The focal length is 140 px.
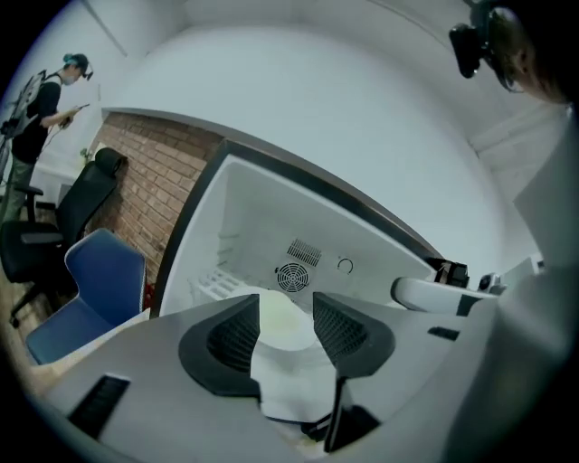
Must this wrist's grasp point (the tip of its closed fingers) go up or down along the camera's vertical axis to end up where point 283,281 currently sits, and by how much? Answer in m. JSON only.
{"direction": "down", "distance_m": 0.083}

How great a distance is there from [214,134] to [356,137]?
2.223 ft

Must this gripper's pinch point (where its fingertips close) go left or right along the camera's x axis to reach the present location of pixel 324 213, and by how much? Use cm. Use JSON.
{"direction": "right", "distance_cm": 3.7}

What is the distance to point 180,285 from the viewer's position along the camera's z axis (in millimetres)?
166

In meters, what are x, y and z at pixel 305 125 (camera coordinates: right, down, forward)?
(0.059, -0.421, 0.463)

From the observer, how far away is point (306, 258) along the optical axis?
357 mm

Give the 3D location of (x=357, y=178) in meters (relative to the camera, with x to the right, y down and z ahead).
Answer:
(0.258, -0.200, 0.475)

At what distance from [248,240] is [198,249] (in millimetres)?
170

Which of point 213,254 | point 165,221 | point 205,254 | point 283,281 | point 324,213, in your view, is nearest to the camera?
point 324,213

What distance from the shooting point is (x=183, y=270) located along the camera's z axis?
0.164 metres

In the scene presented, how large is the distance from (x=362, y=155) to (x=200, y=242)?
0.612 m

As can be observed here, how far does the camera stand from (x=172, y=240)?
149 mm

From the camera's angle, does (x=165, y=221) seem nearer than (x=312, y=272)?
No

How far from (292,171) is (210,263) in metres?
0.224

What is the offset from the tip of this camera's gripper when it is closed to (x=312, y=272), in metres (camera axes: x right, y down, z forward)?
(0.052, 0.060, 0.247)

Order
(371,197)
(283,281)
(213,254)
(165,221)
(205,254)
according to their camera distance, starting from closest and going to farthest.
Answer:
(205,254) → (213,254) → (283,281) → (371,197) → (165,221)

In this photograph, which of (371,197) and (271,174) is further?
(371,197)

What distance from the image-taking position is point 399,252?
17.0cm

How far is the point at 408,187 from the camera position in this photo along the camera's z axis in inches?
19.57

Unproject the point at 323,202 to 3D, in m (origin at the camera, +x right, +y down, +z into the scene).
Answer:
(0.039, -0.034, 0.157)

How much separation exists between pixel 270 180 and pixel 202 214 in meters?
0.098

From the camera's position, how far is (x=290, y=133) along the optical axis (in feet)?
1.505

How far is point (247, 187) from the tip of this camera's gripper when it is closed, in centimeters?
15.6

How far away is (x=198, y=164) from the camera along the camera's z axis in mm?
555

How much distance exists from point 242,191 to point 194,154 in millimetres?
635

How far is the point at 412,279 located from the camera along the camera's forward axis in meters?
0.091

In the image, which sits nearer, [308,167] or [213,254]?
[213,254]
